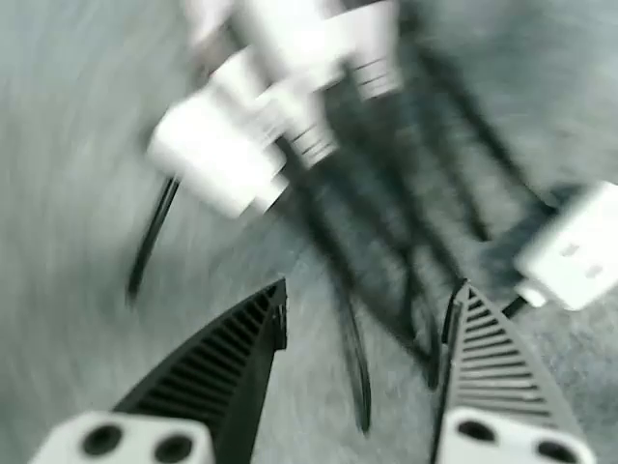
<question>Please estimate how far the point at (588, 206) lies from the point at (503, 319). (Unit: centimeters) A rough figure will do. Don't use digits.</question>
<answer>Eleven centimetres</answer>
<question>Find the depth of the point at (588, 206). (Unit: centimeters) A rough figure will do. Don't use digits.</question>
<answer>Eighteen centimetres</answer>
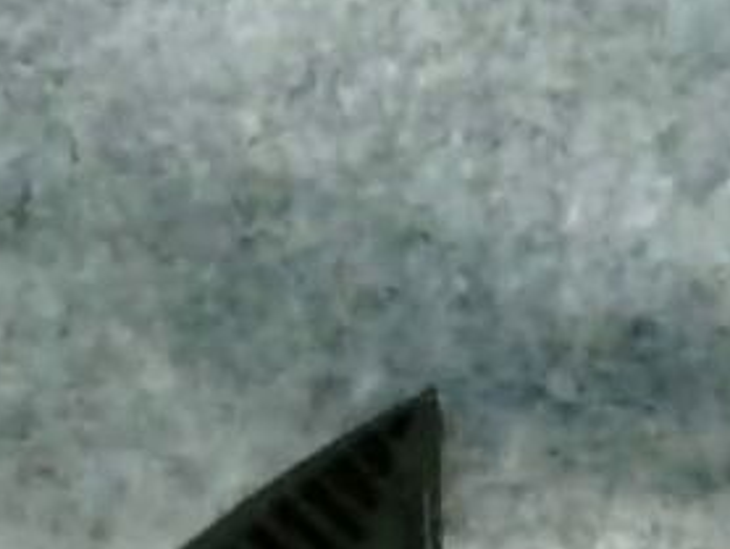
<question>Please estimate how far the point at (384, 3) lies from the point at (718, 95). (Unit: centimeters) A rough figure will do. Don't use digits.</question>
<answer>Three centimetres</answer>
<question>Find the depth of the point at (337, 300). (Unit: centimeters) A rough figure will do. Don't use digits.</question>
<answer>Twelve centimetres</answer>
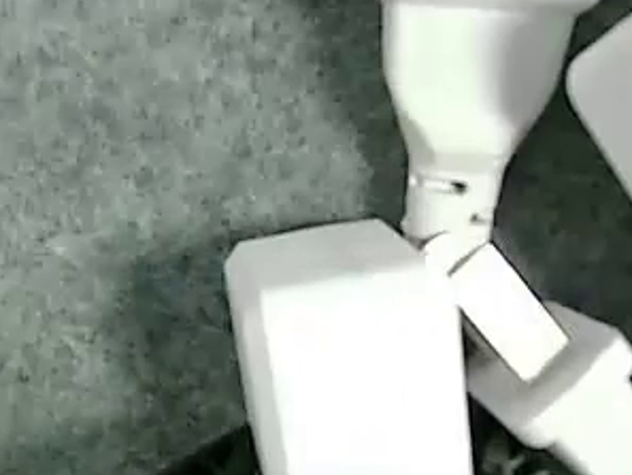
<question>Please estimate how far the point at (328, 158) lies from the point at (84, 471). (Unit: centimeters) A rough figure will do. Don't use digits.</question>
<answer>Five centimetres</answer>
<question>Find the depth of the point at (428, 356). (Unit: centimeters) A rough figure will do. Don't use digits.</question>
<answer>Ten centimetres</answer>
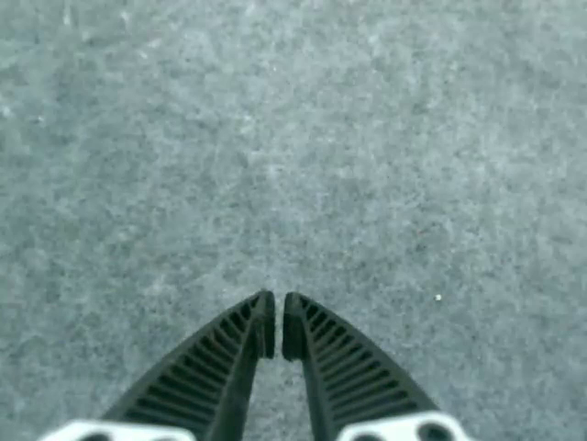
<question>Please estimate how far the point at (365, 21) lies from the point at (155, 177). (Unit: centimeters) A rough figure will do. Don't use digits.</question>
<answer>Nine centimetres</answer>
<question>Find the depth of the point at (498, 285). (Unit: centimeters) A rough figure will do. Don't use digits.</question>
<answer>Fourteen centimetres</answer>
